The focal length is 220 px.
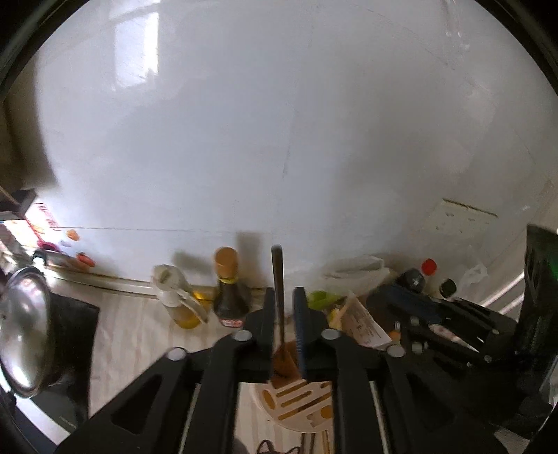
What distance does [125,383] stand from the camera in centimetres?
28.3

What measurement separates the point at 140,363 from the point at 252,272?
1.089 feet

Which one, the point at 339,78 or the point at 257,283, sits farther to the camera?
the point at 257,283

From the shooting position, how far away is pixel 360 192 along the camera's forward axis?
0.259m

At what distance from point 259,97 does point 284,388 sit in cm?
30.8

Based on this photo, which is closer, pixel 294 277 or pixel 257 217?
pixel 257 217

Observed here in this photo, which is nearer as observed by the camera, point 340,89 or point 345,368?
point 345,368

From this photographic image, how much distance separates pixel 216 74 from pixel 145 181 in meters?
0.153

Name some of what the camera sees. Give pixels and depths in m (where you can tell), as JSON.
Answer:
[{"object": "thin dark metal handle", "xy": [277, 272]}, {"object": "dark sauce bottle", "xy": [228, 290], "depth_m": 0.315}, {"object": "black cooktop", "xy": [73, 331]}, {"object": "cream utensil holder", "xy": [296, 398], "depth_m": 0.200}, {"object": "oil bottle", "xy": [181, 300], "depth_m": 0.311}, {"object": "steel pot lid", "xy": [24, 331]}]

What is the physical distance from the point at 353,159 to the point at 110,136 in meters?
0.279

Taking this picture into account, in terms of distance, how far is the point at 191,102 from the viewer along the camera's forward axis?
15.7 centimetres

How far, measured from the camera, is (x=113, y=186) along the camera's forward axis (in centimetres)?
21.4

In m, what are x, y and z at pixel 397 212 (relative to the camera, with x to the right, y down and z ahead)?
(0.178, -0.038, 0.291)

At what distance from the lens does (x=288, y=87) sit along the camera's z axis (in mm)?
157

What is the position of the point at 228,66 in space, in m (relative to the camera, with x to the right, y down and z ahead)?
(-0.045, -0.145, 0.135)

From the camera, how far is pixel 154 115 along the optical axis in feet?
0.520

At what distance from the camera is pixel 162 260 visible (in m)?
0.350

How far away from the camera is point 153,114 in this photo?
15.8 centimetres
